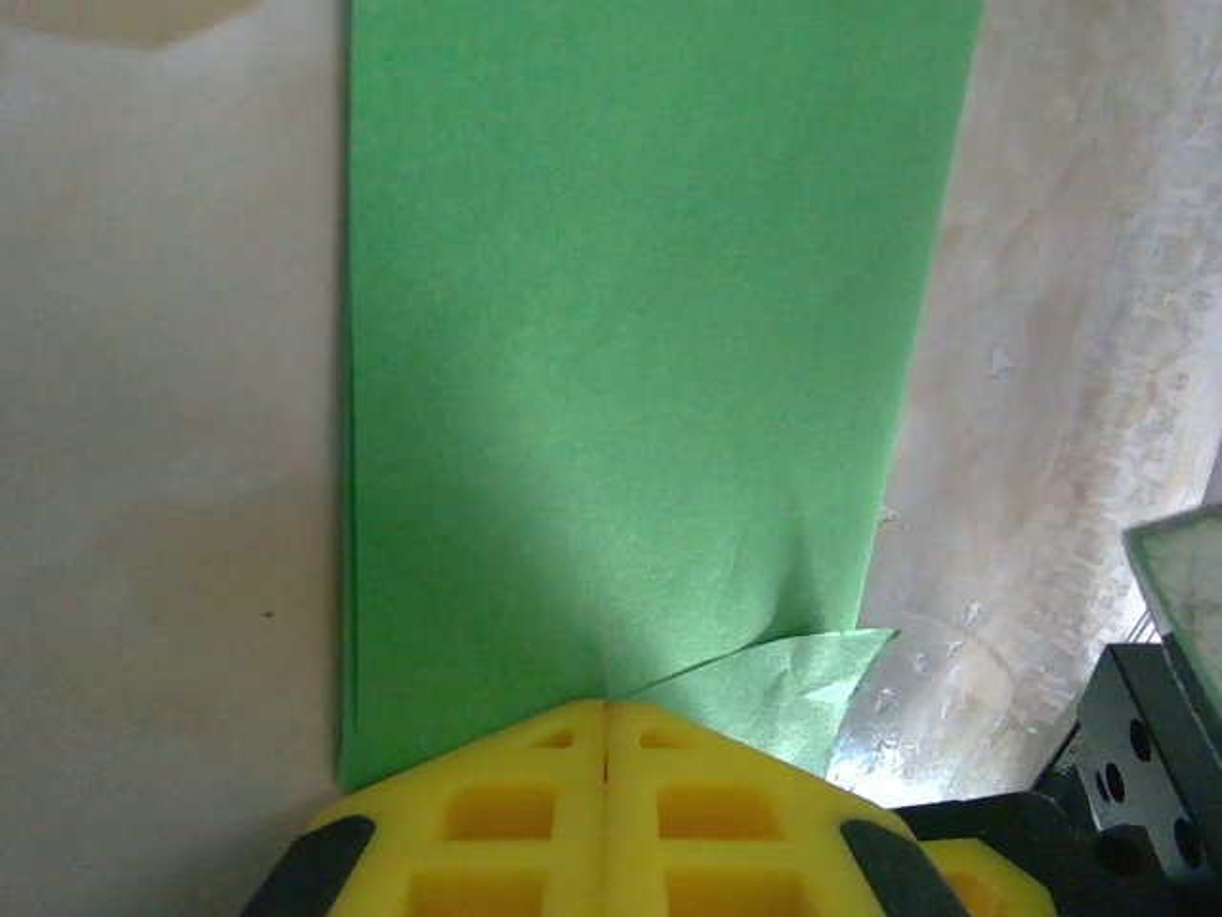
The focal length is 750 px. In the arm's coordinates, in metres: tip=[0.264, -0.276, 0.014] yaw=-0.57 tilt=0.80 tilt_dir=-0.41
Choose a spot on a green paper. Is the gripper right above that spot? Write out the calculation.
Green paper: at (778, 696)
Spot straight below the gripper: (597, 734)
Error right in the picture ≈ 0.040 m
Error up in the picture ≈ -0.015 m (measured parallel to the ground, though from here the point appears above the landing spot)
Picture right, in the arm's axes = (cos(yaw), sin(yaw)) = (cos(-0.57), sin(-0.57)) = (0.842, -0.540)
Picture up, in the arm's axes = (-sin(yaw), cos(yaw)) = (0.540, 0.842)
Move = error right × picture right + error up × picture up = 0.040 × (0.842, -0.540) + (-0.015) × (0.540, 0.842) = (0.026, -0.034) m
New position = tip + move = (0.264, -0.276) + (0.026, -0.034) = (0.290, -0.310) m
Distance to move = √(0.026² + (-0.034)²) = 0.043 m
Lined up (within 0.02 m)? 0.043 ≥ 0.02, so no
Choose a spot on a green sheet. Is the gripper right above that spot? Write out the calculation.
Green sheet: at (642, 228)
Spot straight below the gripper: (597, 734)
Error right in the picture ≈ 0.005 m
Error up in the picture ≈ 0.060 m
Picture right, in the arm's axes = (cos(yaw), sin(yaw)) = (cos(-0.57), sin(-0.57)) = (0.842, -0.540)
Picture up, in the arm's axes = (-sin(yaw), cos(yaw)) = (0.540, 0.842)
Move = error right × picture right + error up × picture up = 0.005 × (0.842, -0.540) + 0.060 × (0.540, 0.842) = (0.037, 0.048) m
New position = tip + move = (0.264, -0.276) + (0.037, 0.048) = (0.301, -0.228) m
Distance to move = √(0.037² + 0.048²) = 0.061 m
Lined up (within 0.02 m)? 0.061 ≥ 0.02, so no
